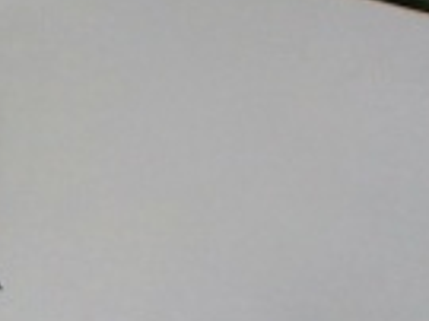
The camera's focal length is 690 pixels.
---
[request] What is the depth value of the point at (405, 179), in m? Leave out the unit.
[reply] 0.325
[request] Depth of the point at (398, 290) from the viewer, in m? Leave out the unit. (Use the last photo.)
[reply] 0.263
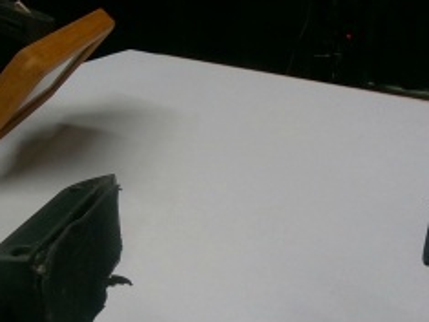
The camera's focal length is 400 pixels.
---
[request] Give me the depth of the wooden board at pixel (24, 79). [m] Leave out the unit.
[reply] 0.283
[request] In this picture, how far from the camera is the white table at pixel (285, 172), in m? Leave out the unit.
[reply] 0.338
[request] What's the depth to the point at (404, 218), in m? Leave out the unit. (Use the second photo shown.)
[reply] 0.271
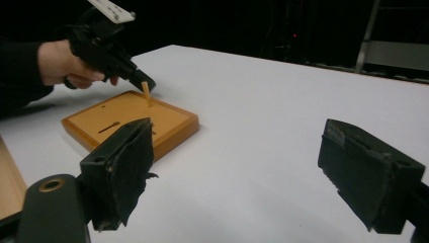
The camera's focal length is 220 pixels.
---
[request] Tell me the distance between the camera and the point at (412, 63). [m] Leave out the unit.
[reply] 1.414
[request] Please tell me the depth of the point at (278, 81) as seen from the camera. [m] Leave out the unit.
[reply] 0.424
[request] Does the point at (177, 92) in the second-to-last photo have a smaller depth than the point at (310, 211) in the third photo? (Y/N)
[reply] N
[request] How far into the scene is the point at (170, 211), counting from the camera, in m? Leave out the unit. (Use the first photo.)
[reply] 0.293
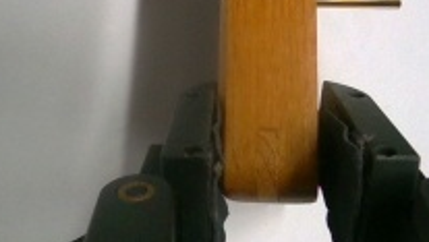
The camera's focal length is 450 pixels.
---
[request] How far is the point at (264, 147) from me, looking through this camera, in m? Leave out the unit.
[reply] 0.085
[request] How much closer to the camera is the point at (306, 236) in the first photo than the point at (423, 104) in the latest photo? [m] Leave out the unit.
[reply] 0.065
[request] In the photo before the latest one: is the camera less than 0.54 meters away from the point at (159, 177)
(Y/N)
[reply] Y
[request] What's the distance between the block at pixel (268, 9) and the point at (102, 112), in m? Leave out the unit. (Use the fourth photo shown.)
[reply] 0.085
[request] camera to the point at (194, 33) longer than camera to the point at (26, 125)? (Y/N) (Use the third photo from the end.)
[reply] Y
